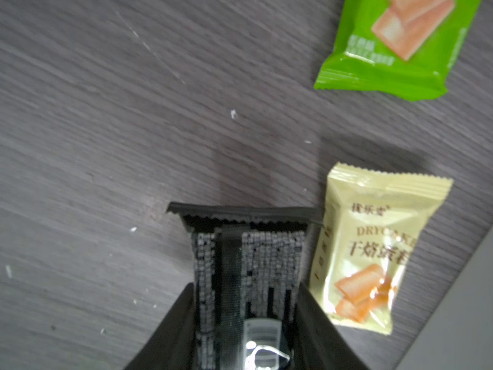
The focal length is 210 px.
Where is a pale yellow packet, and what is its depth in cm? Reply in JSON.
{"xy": [380, 207], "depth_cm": 9.2}
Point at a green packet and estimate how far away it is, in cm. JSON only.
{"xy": [399, 41], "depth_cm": 7.7}
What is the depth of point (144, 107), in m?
0.09
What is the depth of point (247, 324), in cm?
7.2
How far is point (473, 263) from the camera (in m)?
0.12
